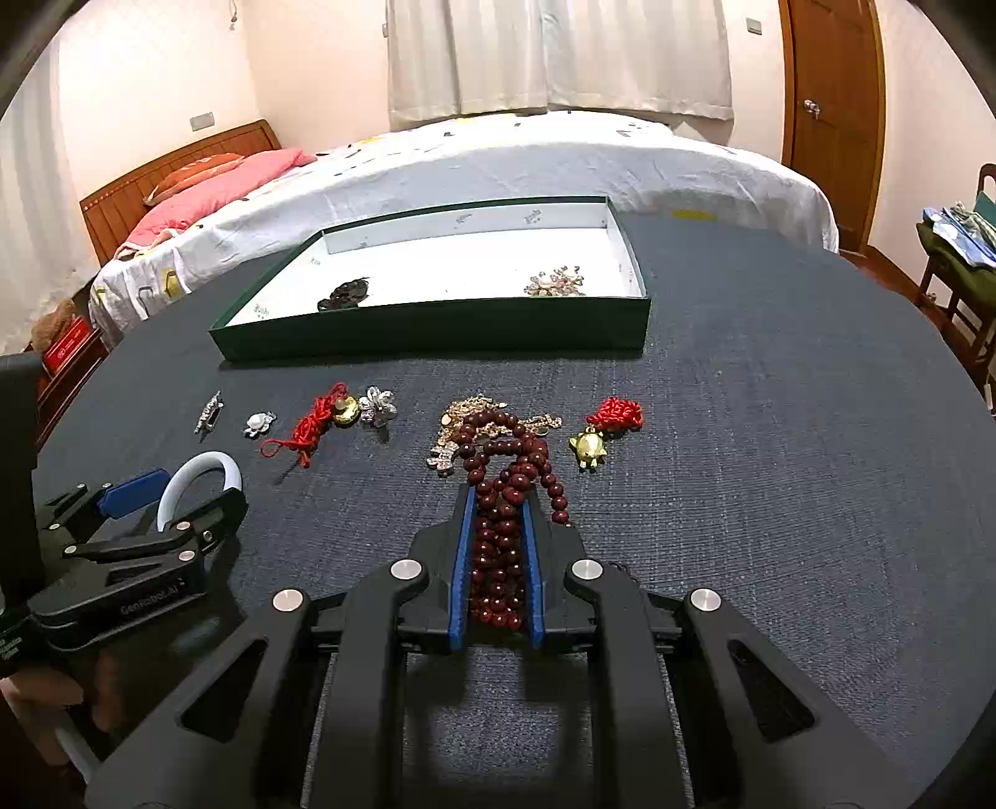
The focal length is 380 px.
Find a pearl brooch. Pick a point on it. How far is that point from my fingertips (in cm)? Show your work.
Where the fingertips would meet: pixel (501, 507), depth ≈ 12.9 cm
Pearl brooch: pixel (556, 280), depth ≈ 24.8 cm
Ahead = object depth - fingertip depth = 24.8 - 12.9 = 11.9 cm
Right of the fingertips ≈ 3.8 cm
Down from the fingertips ≈ -11.8 cm
Total distance = √(ahead² + right² + down²) = √(11.9² + 3.8² + (-11.8)²) = 17.2 cm
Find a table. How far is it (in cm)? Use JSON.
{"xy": [779, 467], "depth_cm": 14.4}
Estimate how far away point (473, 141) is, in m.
0.583
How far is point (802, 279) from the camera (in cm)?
27.8
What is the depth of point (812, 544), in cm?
11.4
